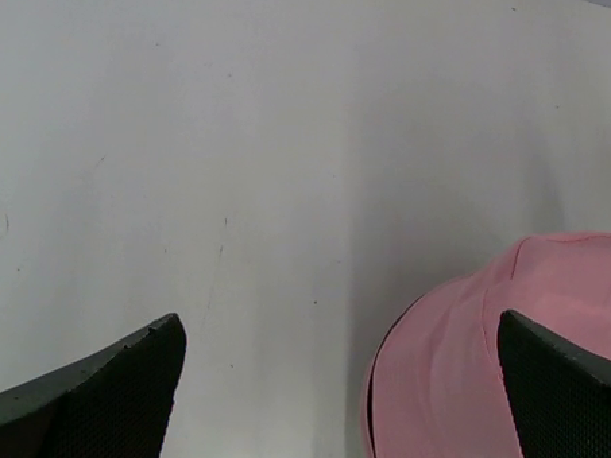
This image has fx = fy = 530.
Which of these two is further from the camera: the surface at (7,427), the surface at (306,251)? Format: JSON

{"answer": "surface at (306,251)"}

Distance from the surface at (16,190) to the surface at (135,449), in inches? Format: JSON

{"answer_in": 14.9}

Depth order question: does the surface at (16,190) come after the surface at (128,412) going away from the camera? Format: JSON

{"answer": true}

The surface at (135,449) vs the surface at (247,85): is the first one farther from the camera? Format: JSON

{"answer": false}

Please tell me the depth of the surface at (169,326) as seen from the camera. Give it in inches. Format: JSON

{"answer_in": 5.4}

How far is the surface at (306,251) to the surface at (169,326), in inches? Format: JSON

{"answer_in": 13.3}

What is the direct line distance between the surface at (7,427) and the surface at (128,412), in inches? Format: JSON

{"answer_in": 1.5}

